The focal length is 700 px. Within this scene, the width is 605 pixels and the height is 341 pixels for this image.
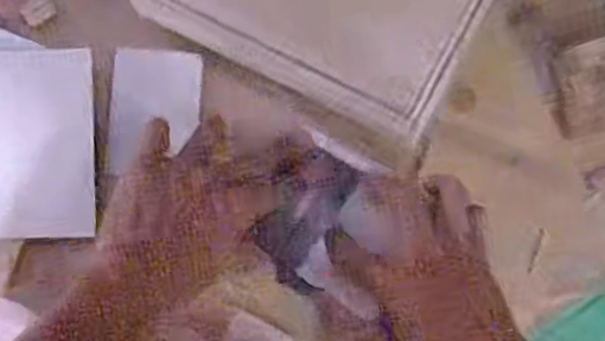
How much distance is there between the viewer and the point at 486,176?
542mm

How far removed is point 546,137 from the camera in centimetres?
54.6

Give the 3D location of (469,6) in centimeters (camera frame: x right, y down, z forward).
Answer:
(10.2, -10.4, 48.7)

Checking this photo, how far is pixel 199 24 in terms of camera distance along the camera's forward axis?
1.586 ft

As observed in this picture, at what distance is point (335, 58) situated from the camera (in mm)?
488

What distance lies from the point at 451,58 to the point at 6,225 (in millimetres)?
325

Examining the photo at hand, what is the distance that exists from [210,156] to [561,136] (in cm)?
24.8

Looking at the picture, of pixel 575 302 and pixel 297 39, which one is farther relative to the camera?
pixel 575 302

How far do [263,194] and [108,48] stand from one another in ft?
0.52

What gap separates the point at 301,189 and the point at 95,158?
15.1 centimetres

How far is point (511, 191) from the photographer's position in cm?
54.4

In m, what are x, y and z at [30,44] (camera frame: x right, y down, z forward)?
(-0.199, -0.094, 0.487)

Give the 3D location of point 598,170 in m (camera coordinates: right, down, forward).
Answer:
(0.201, 0.001, 0.549)

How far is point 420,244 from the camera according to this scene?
0.49m

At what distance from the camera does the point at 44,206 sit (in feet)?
1.57

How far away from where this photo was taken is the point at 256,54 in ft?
1.60

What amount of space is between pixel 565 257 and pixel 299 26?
250mm

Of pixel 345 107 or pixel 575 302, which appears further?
pixel 575 302

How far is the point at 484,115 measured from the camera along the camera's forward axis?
541mm

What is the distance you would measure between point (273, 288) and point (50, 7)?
265 mm
